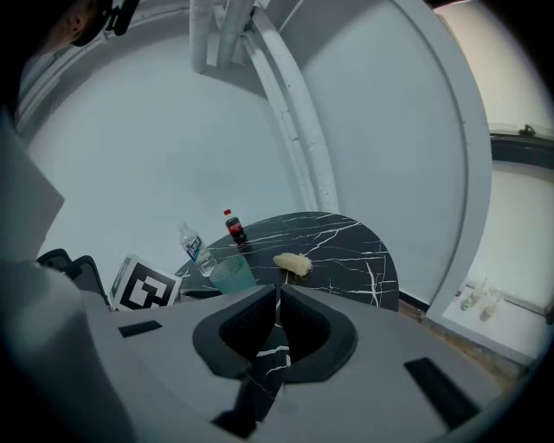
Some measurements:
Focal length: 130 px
Which of point <158, 178> and the cup near <231, 272> is the camera farther from?
Options: point <158, 178> | the cup near <231, 272>
Answer: point <158, 178>
Please report the distance between the lens and point <278, 117>.
Options: 1.424 metres | 0.619 metres | 0.939 metres
Answer: 0.619 metres
What's the camera depth reading for point <324, 147>?
Options: 0.333 metres | 1.267 metres | 0.812 metres | 0.520 metres
Answer: 0.520 metres
